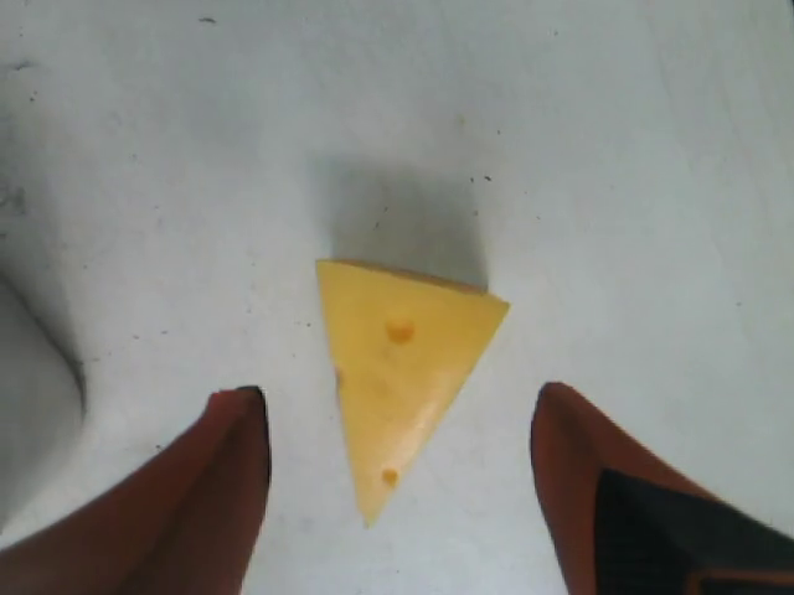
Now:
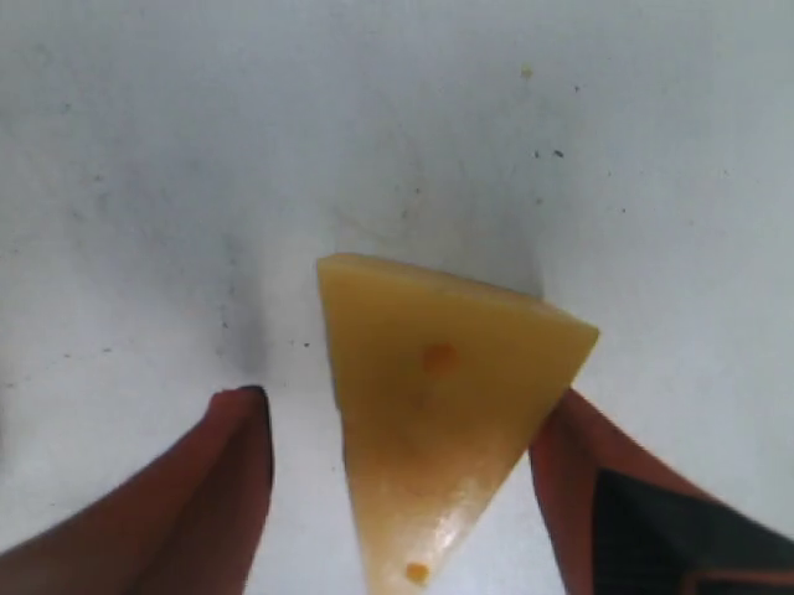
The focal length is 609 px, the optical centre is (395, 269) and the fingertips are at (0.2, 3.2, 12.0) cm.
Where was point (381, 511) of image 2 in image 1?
[363, 433]
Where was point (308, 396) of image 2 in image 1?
[311, 363]
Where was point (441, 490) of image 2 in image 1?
[404, 418]
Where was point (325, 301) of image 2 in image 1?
[322, 292]
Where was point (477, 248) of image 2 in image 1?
[431, 249]
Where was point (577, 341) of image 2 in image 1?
[494, 312]
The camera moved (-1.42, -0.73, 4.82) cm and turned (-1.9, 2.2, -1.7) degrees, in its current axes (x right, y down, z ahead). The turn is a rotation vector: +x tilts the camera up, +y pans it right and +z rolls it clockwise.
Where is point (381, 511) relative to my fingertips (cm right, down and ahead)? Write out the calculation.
Match in image 1: (363, 433)
Lens distortion: small
With the camera's turn undone = (363, 433) rotated by (1.9, -2.2, 1.7) degrees = (335, 411)
Shift in y = 411 - 511 = -100 px
Pixels from centre = 411 - 269 = 142 px
Depth = (focal length × move down - pixels from centre × move ahead) / shift = (609 × (-0.73) - 142 × 4.82) / (-100) = (-444.57 - 684.44) / (-100) = -1129.01 / (-100) = 11.3 cm
Right of the camera = (x - centre x) × depth / focal length = (381 - 395) × 11.3 / 609 = -0.3 cm
Down from the camera = (y - centre y) × depth / focal length = (511 - 269) × 11.3 / 609 = 4.5 cm
Offset = (right, down, depth) - fingertips = (-0.3, 4.5, 11.3) - (0.2, 3.2, 12.0) = (-0.5, 1.3, -0.7) cm
If I closed now, would that point be between the fingertips? yes
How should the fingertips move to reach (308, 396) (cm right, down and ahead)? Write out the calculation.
Match in image 1: (311, 363)
Lens distortion: small
With the camera's turn undone = (311, 363) rotated by (1.9, -2.2, 1.7) degrees = (285, 340)
Shift in y = 340 - 396 = -56 px
Pixels from centre = 340 - 269 = 71 px
Depth = (focal length × move down - pixels from centre × move ahead) / shift = (609 × (-0.73) - 71 × 4.82) / (-56) = (-444.57 - 342.22) / (-56) = -786.79 / (-56) = 14.0 cm
Right of the camera = (x - centre x) × depth / focal length = (308 - 395) × 14.0 / 609 = -2.0 cm
Down from the camera = (y - centre y) × depth / focal length = (396 - 269) × 14.0 / 609 = 2.9 cm
Offset = (right, down, depth) - fingertips = (-2.0, 2.9, 14.0) - (0.2, 3.2, 12.0) = (-2.2, -0.3, 2.0) cm
If I closed now, would that point be between the fingertips? no
